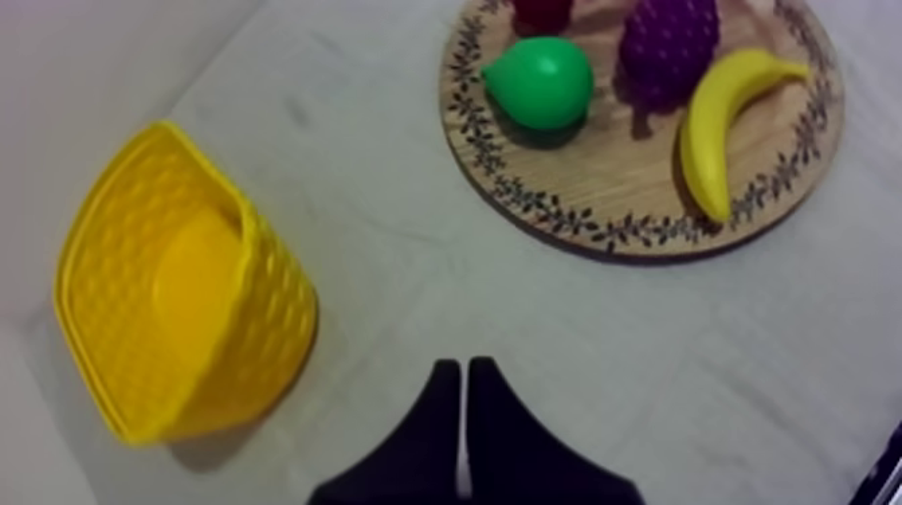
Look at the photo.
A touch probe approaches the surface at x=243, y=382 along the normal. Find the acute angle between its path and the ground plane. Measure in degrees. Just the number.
6
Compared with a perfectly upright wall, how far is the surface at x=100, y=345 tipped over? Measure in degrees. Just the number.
7
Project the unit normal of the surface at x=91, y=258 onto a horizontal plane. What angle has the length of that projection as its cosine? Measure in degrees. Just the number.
6
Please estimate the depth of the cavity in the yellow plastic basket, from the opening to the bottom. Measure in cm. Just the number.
11.1
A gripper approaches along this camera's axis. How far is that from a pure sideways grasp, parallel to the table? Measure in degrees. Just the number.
64
